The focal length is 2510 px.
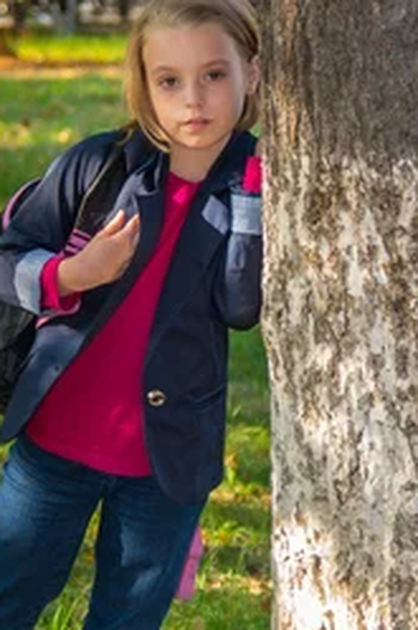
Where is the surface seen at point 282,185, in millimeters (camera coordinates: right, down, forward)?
(126, -222, 4315)

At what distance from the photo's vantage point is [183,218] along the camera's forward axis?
4.51m

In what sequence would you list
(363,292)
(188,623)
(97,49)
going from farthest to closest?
(97,49), (188,623), (363,292)

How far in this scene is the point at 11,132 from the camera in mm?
18711

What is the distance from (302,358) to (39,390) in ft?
1.56

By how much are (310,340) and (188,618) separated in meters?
2.35

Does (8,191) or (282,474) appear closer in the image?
(282,474)

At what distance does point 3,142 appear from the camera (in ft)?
59.1

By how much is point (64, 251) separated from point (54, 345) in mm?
167

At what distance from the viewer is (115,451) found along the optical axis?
4462 mm

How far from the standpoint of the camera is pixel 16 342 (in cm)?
447

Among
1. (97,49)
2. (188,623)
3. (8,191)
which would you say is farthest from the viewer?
(97,49)

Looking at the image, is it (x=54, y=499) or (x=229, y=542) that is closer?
(x=54, y=499)

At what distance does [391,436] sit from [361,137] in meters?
0.51

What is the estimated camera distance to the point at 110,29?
33.3 meters

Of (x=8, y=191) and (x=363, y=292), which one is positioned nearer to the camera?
(x=363, y=292)

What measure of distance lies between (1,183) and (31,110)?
4958 mm

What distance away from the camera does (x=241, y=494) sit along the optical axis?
803 centimetres

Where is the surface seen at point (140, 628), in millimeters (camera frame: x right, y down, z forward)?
(-124, 570, 4557)

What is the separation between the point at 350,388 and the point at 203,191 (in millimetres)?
511

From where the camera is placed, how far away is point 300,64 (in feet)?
14.0

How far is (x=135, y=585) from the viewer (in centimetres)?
455

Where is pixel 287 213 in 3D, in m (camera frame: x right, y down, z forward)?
(0.13, -0.17, 4.31)
